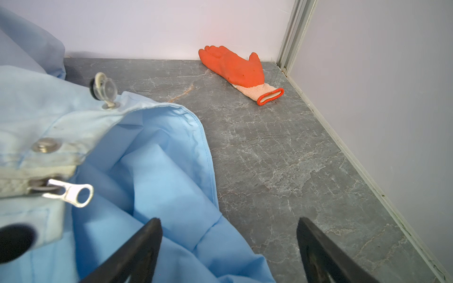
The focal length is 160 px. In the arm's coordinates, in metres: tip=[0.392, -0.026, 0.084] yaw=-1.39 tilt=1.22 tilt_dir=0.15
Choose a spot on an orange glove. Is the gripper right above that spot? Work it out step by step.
Orange glove: at (235, 66)
Where the gripper would land: (221, 252)
Gap right in the image ≈ 0.020 m
Gap up in the image ≈ 0.301 m
Image right, in the arm's axes = (cos(yaw), sin(yaw)) = (cos(-1.39), sin(-1.39)) = (0.180, -0.984)
Image up, in the arm's axes = (-sin(yaw), cos(yaw)) = (0.984, 0.180)
Move = gap right * image right + gap up * image up = 0.020 * (0.180, -0.984) + 0.301 * (0.984, 0.180) = (0.300, 0.035) m
Goal = tip + move = (0.392, -0.026) + (0.300, 0.035) = (0.692, 0.009) m
Distance to move = sqrt(0.300^2 + 0.035^2) = 0.302 m
Lined up (within 0.02 m)? 0.302 >= 0.02, so no
